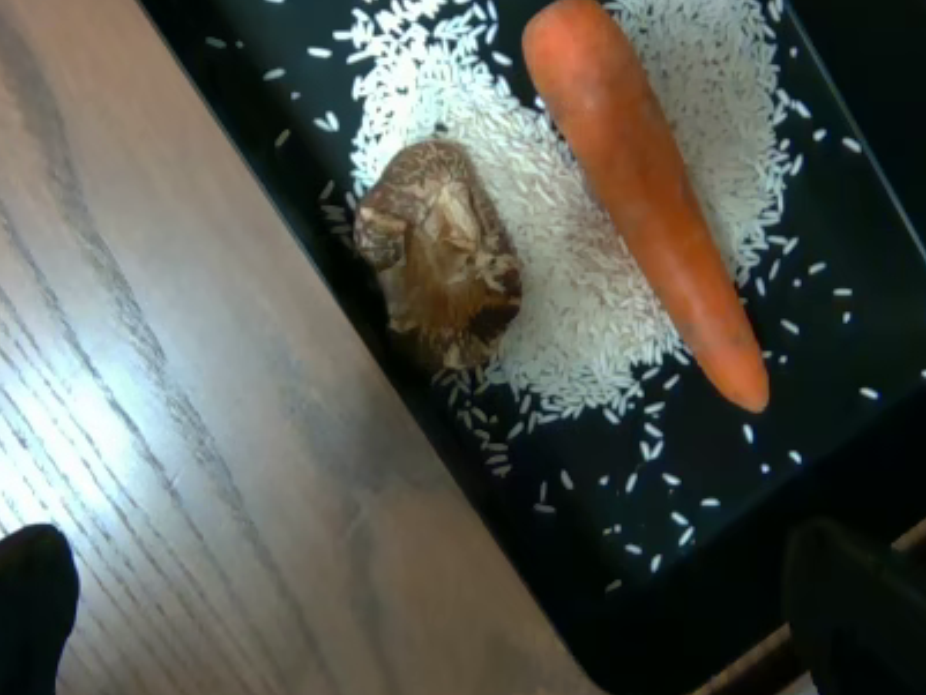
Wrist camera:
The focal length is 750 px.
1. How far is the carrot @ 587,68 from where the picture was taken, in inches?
Around 8 in.
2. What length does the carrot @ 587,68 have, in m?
That's around 0.14 m.
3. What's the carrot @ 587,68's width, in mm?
roughly 24 mm
